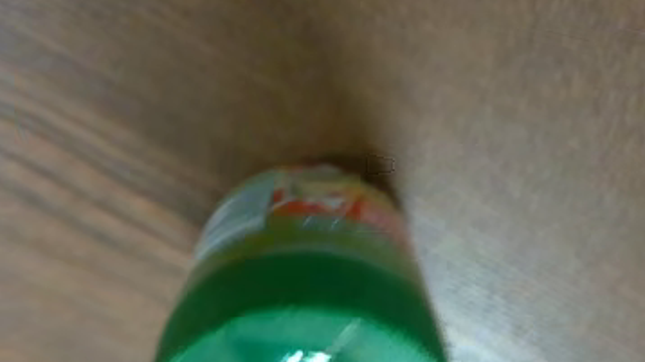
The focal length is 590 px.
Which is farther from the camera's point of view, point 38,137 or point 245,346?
point 38,137

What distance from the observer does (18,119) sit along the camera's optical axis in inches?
6.97

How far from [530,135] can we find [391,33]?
0.175 feet

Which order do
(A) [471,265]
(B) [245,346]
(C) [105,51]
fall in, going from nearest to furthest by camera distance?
(B) [245,346] < (C) [105,51] < (A) [471,265]

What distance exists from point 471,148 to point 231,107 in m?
0.074

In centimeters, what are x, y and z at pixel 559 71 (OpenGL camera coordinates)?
(7.0, 3.2, -17.3)

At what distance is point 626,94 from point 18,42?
6.94 inches

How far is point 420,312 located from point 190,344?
4.9cm

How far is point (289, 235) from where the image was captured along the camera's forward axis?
134mm

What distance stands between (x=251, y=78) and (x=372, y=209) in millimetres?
52

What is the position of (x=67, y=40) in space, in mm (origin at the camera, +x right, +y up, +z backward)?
(-70, 38, -170)

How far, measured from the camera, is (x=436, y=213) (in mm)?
188

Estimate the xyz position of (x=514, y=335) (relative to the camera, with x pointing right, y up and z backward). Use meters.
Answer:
(0.070, -0.056, -0.204)

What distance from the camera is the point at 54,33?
16.9cm

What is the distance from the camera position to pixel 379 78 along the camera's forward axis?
17.3cm

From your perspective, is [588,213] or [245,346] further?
[588,213]

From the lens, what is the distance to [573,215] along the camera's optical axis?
0.189 meters

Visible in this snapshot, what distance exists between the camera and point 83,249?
0.191 metres

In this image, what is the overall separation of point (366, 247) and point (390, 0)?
2.86 inches

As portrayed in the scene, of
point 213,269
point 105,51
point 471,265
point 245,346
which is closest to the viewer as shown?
point 245,346

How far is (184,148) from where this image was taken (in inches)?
7.10

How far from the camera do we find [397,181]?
0.603 ft
